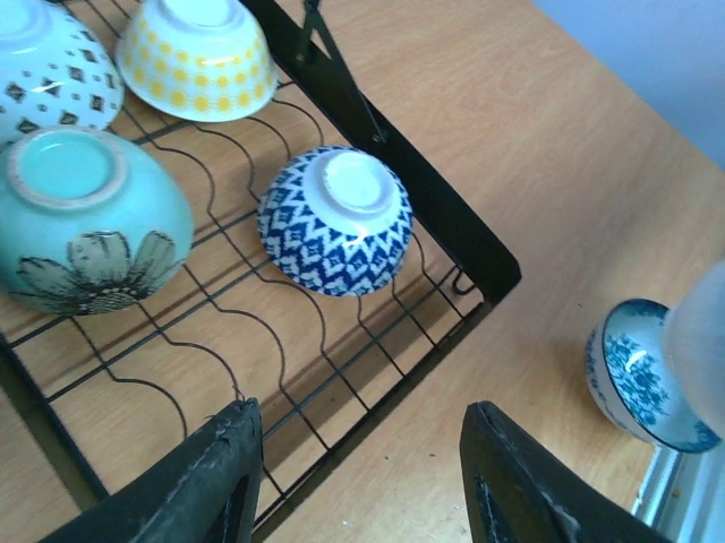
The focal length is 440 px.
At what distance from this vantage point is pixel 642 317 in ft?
1.206

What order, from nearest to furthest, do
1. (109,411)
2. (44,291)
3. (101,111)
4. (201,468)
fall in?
(201,468)
(44,291)
(109,411)
(101,111)

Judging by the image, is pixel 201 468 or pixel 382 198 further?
pixel 382 198

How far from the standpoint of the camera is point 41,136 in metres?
0.228

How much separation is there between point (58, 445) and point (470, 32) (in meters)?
0.583

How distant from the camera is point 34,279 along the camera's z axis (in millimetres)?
231

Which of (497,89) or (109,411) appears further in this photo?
(497,89)

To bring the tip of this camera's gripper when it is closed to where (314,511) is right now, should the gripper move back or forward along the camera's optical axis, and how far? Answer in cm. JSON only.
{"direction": "forward", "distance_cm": 17.6}

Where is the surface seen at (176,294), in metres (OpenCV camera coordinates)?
(-0.123, 0.018, 0.298)

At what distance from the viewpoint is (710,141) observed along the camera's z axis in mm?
623

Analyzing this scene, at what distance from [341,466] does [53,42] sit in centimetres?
32.5

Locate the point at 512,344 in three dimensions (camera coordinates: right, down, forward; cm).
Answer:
(12.8, 6.4, 36.9)

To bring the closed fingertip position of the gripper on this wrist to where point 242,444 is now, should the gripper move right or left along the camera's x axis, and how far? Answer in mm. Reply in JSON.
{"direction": "left", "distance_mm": 22}

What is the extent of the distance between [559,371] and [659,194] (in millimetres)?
304

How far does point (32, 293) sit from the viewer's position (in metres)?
0.238

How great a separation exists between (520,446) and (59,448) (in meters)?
0.224

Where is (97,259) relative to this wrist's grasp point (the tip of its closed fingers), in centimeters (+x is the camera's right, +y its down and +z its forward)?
(-13.9, -3.8, 13.9)

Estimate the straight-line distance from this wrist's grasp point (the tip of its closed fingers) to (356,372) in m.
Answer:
0.224

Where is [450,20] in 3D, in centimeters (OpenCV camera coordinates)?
(11.4, -30.8, 54.7)

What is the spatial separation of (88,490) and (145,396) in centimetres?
6.5

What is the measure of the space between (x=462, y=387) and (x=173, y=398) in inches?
8.07

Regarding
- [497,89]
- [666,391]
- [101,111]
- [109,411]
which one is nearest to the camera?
[109,411]

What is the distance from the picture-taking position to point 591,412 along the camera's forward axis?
14.37 inches

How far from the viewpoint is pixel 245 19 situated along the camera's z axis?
329 mm

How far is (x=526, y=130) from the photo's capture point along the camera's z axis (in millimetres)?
500

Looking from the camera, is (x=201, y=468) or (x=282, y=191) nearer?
(x=201, y=468)

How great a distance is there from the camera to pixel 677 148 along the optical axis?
58.6 centimetres
